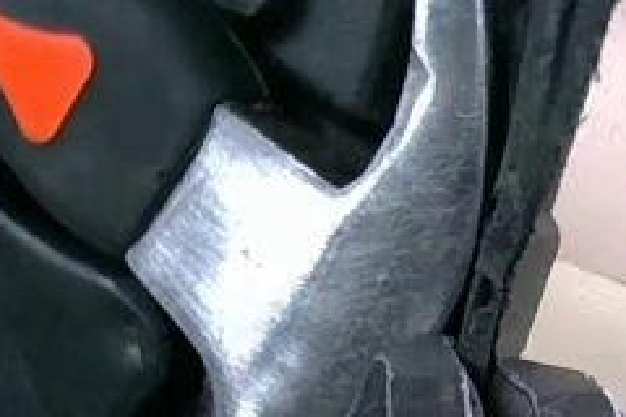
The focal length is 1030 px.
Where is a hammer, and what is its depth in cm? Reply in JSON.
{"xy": [309, 277], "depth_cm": 10.5}
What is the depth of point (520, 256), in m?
0.106
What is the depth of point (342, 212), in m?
0.102
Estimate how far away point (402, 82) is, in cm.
10.3
